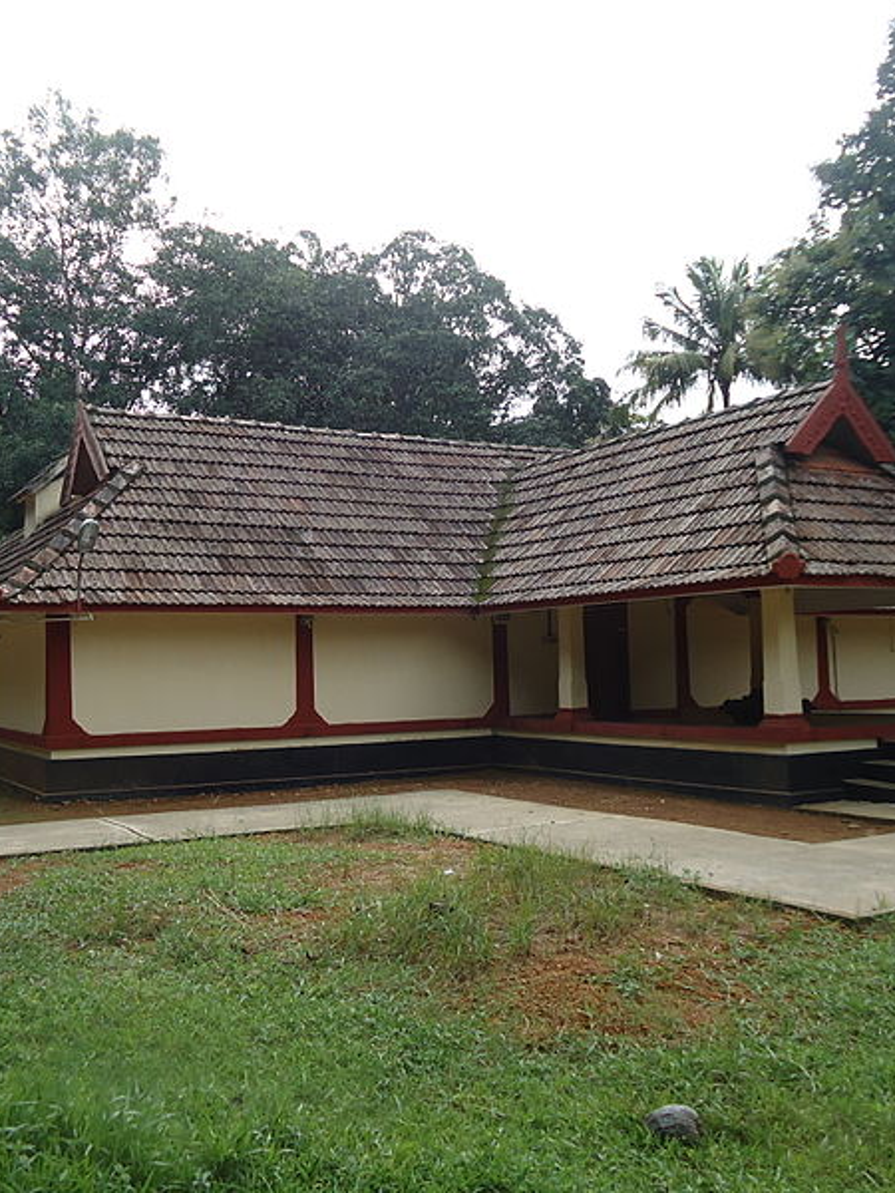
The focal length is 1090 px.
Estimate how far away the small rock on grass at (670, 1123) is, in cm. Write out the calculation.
Edge pixels: (644, 1119), (702, 1125)
Physical size ≈ 19.5 cm
Size in pixels = √((702 - 644)² + (1125 - 1119)²) = 58 px
Distance = focal length × physical size / size in pixels = 1090 × 19.5 / 58 = 366.5 cm
